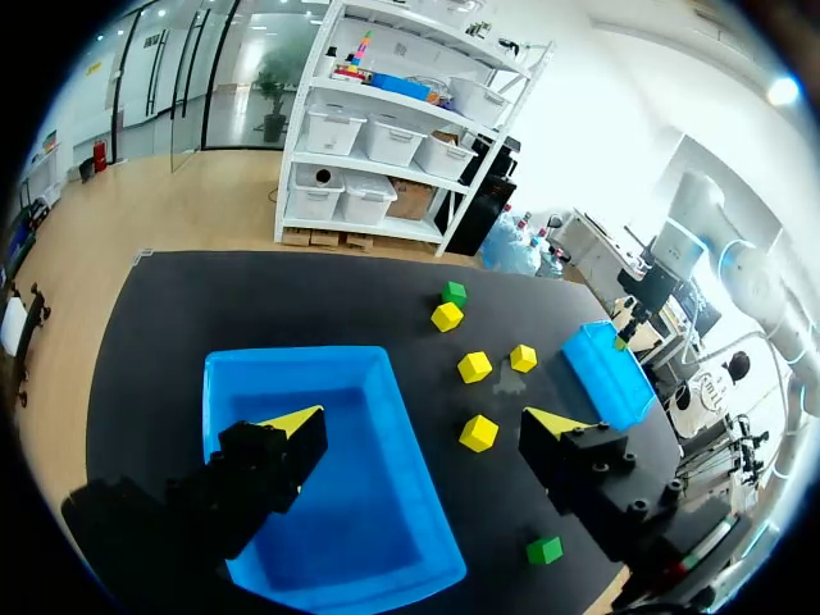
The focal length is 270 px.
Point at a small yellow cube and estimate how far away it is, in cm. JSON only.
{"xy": [474, 368], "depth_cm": 34.1}
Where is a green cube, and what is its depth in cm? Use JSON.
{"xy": [454, 294], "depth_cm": 43.0}
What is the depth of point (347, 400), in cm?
27.4
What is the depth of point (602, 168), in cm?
227.2
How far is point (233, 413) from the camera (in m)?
0.21
